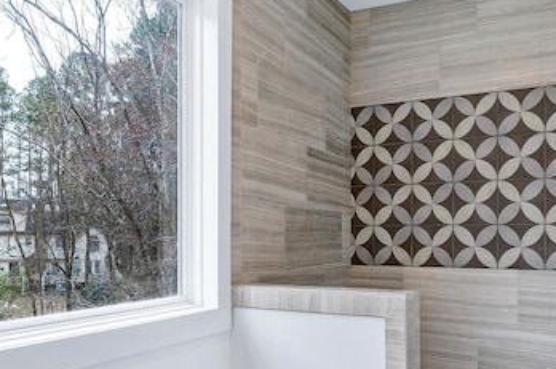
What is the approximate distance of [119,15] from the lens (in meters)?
1.92

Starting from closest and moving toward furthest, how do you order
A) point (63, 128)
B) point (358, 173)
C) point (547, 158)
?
point (63, 128), point (547, 158), point (358, 173)

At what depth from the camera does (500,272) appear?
2.51 meters

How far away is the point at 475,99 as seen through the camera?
2.66 metres

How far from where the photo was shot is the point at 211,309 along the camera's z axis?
195cm

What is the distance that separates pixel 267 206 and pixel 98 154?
2.46ft

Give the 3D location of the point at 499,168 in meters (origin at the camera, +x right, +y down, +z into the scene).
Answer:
(1.12, -0.08, 2.57)

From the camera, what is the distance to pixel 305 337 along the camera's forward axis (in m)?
1.84

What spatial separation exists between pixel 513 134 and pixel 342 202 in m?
0.96

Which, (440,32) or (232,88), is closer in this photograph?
(232,88)

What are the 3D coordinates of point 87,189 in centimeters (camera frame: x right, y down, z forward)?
(-58, 2, 176)

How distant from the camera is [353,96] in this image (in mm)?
3047

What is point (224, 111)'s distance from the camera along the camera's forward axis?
208 cm

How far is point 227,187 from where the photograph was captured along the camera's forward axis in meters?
2.07

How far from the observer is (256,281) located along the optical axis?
7.19 feet

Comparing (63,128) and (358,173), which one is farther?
(358,173)

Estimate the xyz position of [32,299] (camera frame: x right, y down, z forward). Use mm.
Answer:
(-682, 331, 1578)

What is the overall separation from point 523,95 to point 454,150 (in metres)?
0.43

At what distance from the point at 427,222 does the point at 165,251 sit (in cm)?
142

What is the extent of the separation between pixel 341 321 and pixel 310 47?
4.81 feet

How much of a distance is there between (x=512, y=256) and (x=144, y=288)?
174cm

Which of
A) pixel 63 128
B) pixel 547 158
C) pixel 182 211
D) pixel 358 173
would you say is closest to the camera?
pixel 63 128

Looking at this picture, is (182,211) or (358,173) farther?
(358,173)
